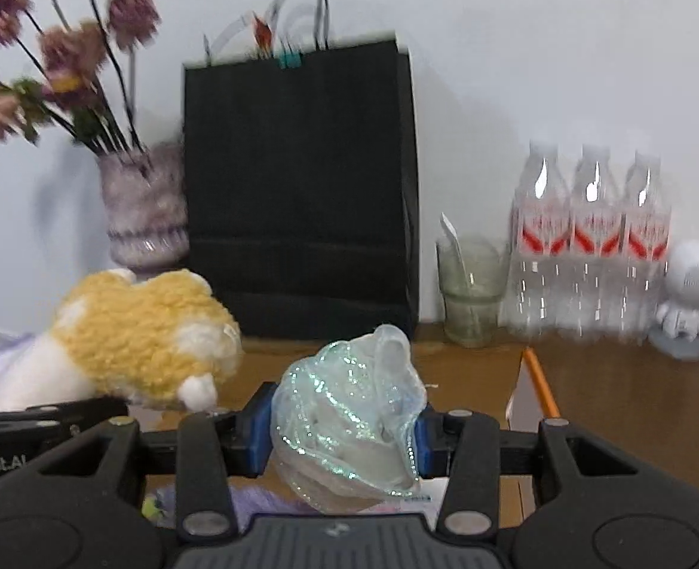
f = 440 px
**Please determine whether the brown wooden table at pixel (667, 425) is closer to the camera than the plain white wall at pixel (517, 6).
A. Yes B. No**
A.

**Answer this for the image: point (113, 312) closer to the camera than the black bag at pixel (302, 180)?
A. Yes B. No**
A.

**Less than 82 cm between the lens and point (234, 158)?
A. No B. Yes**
B.

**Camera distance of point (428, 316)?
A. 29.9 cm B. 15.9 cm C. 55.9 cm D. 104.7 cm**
C.

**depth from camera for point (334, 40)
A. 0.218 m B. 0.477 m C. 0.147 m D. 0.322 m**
B.

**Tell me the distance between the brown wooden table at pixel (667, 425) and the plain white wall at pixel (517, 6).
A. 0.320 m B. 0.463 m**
B.

